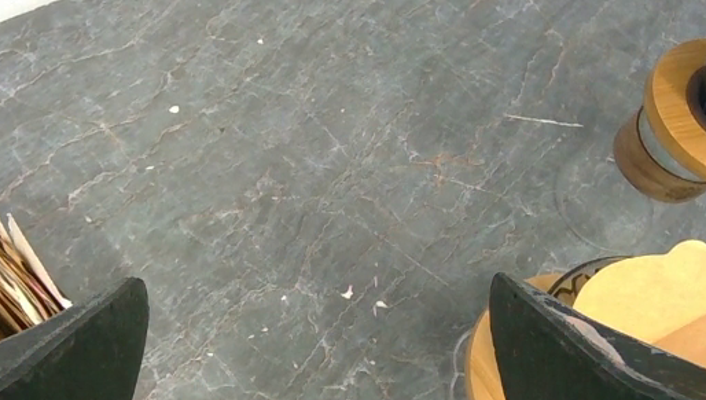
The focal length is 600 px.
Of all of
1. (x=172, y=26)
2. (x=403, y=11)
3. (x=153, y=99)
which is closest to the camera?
(x=153, y=99)

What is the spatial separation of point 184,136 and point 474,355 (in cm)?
27.9

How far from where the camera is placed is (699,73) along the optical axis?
36.5 centimetres

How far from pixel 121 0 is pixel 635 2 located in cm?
48.2

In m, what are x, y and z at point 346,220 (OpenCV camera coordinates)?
(-0.005, 0.016, 0.454)

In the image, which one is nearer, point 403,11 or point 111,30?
point 111,30

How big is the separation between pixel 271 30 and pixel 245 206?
169mm

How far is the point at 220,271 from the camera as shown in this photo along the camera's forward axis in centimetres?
42.5

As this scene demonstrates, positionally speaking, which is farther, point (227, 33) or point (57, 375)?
point (227, 33)

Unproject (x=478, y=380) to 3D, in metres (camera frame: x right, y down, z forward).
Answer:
(0.067, 0.097, 0.321)

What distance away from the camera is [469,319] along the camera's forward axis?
0.435 metres

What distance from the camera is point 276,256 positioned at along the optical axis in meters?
0.435

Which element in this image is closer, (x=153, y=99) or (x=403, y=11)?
(x=153, y=99)

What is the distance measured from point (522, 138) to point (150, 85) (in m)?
0.312

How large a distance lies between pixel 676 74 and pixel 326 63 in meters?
0.266

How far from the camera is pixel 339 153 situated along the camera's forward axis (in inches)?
18.83

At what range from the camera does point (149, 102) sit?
1.558ft

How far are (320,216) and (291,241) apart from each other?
0.098 feet

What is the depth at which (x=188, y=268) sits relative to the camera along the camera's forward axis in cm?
42.2

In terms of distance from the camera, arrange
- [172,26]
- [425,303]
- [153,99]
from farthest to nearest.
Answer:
[172,26], [153,99], [425,303]

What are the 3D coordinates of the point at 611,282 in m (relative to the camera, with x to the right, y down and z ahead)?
(0.114, 0.036, 0.266)

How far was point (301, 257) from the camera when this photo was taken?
437 millimetres

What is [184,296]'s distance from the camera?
41.4cm
